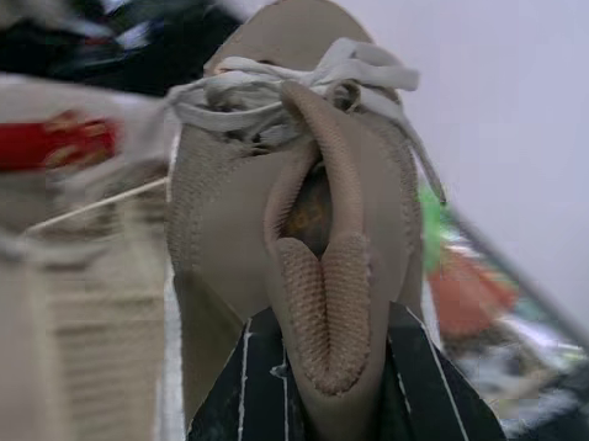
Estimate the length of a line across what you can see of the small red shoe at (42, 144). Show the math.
Real size ≈ 5.0 cm
Edges: (41, 122), (45, 167)
Size in the image = √((45 - 41)² + (167 - 122)²) = 45 px
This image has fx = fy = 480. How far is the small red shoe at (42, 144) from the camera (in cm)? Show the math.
Depth = focal length · real size / size in the image = 480 · 5.0 / 45 = 53.3 cm
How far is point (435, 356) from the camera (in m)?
0.069
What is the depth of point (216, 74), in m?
0.148
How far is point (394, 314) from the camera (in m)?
0.077
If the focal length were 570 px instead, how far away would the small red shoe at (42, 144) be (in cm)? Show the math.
Depth = focal length · real size / size in the image = 570 · 5.0 / 45 = 63.3 cm
